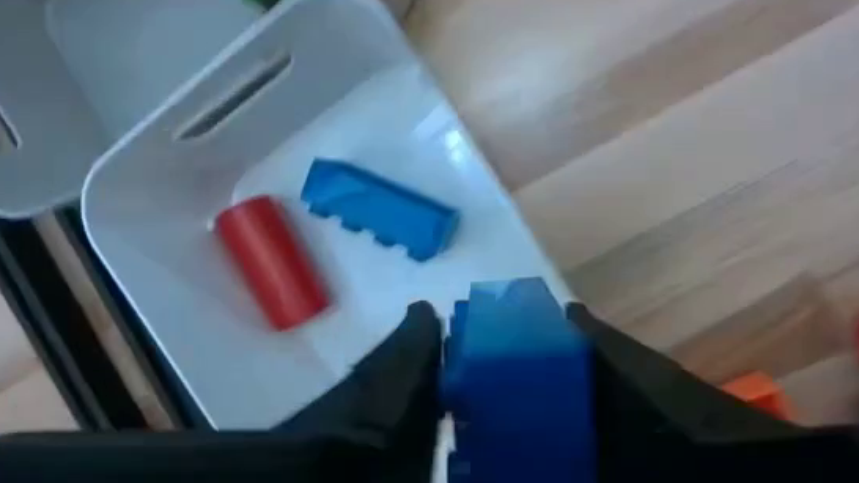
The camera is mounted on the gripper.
Operator: In terms of width, is the red half-round block near column 258, row 236 smaller than 3 inches?
Robot: Yes
Operator: From the red half-round block near column 258, row 236, in which camera directions and by how much does the blue block near column 376, row 206 lie? Left/right, up/down, forward/back please. Answer in inches. Round it.
Robot: Right 2 inches, up 0 inches, back 1 inch
